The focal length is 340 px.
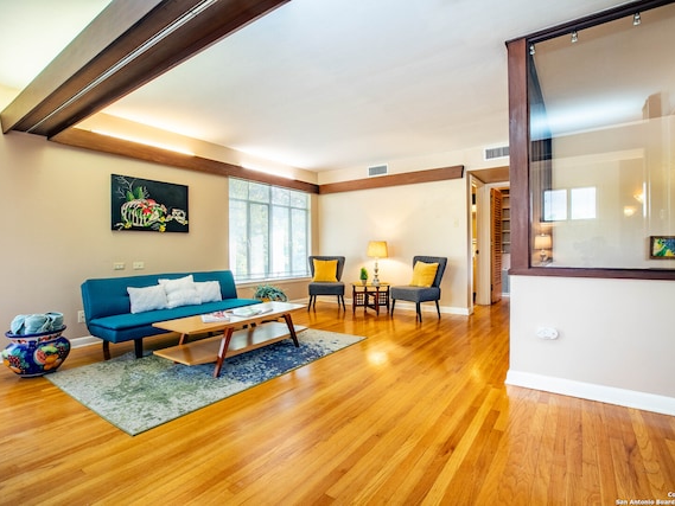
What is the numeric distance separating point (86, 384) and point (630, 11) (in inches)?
191

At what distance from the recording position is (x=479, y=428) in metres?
2.01

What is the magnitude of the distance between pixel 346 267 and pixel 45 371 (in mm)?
4849

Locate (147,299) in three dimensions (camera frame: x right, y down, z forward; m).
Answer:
(-2.14, 0.52, 3.78)

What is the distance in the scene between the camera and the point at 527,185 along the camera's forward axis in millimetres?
2593

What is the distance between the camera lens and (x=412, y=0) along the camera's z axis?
2187 millimetres

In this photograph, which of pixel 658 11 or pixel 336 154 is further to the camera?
pixel 336 154

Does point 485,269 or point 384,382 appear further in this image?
point 485,269

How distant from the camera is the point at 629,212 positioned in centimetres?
263

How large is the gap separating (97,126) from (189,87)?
1.46 m

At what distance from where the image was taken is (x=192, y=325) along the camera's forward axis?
3.05 meters

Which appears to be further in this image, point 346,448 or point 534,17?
point 534,17

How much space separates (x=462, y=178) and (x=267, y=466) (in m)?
5.09

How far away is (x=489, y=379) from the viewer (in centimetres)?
277

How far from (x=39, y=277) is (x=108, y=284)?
25.7 inches

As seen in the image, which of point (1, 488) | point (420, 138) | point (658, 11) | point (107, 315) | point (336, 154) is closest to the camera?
point (1, 488)

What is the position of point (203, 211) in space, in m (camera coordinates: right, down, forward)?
(-2.01, -0.62, 5.04)

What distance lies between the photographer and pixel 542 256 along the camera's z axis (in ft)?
8.86

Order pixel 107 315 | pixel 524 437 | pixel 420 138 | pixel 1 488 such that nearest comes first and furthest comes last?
pixel 1 488
pixel 524 437
pixel 107 315
pixel 420 138

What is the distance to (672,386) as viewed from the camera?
2171mm

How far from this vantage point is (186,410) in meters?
2.27

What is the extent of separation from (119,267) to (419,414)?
3850mm

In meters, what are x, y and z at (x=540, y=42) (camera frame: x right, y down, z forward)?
(1.57, -1.64, 2.60)
